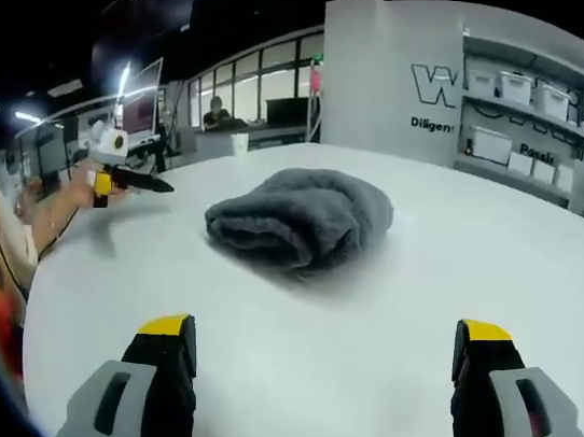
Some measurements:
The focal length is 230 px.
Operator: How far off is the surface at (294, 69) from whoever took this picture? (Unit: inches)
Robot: Close to 132.7 in.
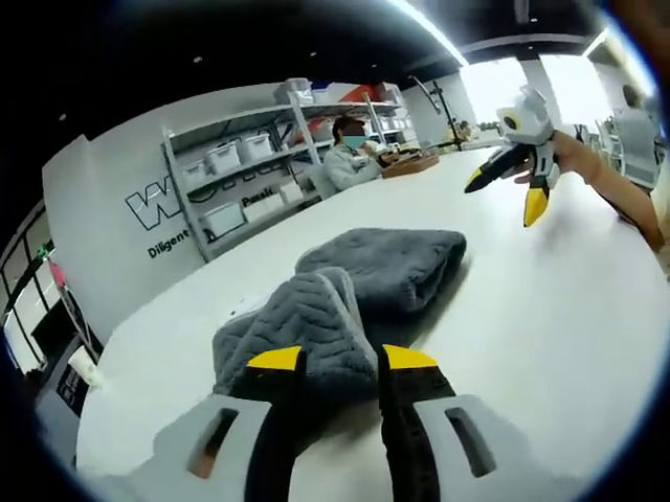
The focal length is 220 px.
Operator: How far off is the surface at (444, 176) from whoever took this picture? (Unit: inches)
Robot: Close to 29.7 in.
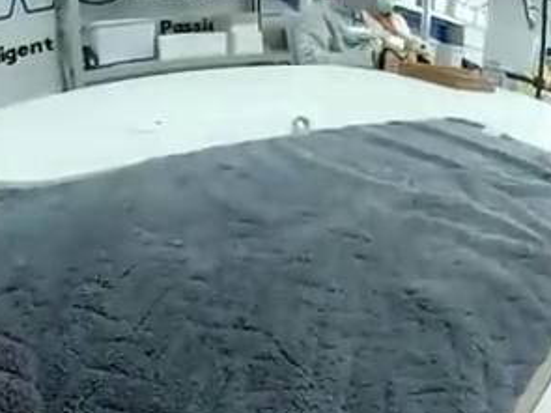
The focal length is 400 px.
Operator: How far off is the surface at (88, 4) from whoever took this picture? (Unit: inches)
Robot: Close to 85.1 in.
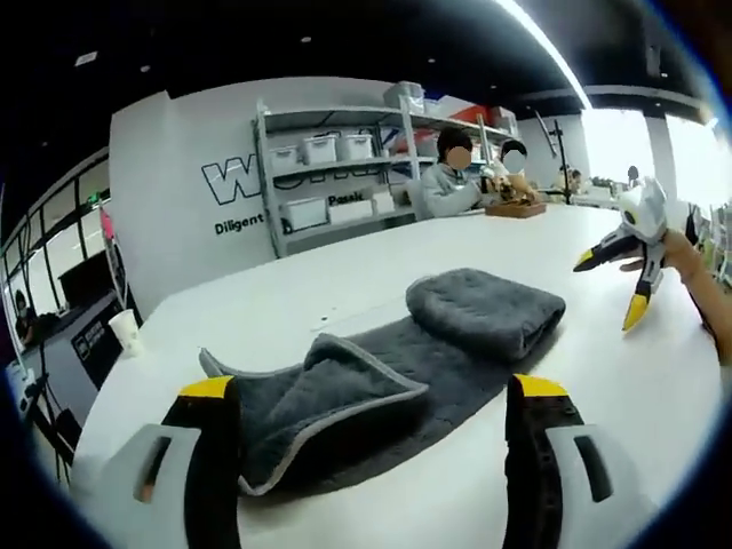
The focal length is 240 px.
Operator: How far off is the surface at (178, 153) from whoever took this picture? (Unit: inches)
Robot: Close to 54.8 in.
